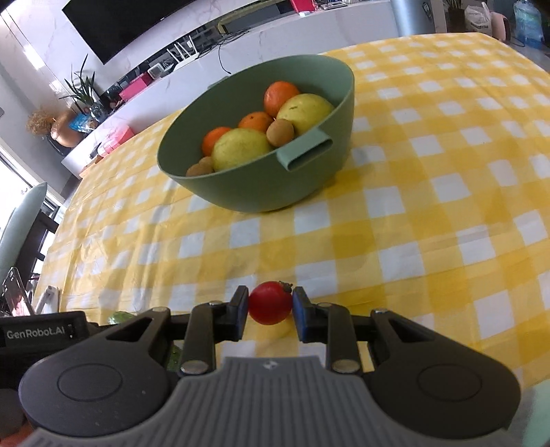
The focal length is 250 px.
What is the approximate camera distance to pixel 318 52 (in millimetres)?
1310

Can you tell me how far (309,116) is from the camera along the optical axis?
21.0cm

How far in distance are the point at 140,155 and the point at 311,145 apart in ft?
1.449

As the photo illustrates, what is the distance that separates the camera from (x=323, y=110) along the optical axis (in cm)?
21.3

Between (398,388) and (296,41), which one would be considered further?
(296,41)

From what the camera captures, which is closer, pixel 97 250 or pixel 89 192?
pixel 97 250

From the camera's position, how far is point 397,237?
173 mm

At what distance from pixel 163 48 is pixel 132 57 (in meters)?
0.274

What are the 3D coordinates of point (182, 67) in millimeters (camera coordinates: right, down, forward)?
(-579, -1072, 1363)

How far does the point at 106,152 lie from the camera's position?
165.3 centimetres

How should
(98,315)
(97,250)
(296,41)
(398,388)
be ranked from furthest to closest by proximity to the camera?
(296,41)
(97,250)
(98,315)
(398,388)

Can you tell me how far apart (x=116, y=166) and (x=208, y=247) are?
423mm

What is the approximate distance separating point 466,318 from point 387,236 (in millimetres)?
85

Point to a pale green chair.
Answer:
[20,224]

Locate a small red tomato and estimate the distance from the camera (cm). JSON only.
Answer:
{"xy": [270, 303], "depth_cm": 13.2}

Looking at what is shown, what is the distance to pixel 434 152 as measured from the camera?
0.648ft

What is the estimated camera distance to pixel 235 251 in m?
0.227

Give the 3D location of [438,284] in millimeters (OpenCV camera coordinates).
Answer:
(112, 35, 143)

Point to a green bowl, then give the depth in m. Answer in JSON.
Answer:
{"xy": [257, 196], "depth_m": 0.192}

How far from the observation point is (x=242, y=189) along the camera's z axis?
18.1 cm
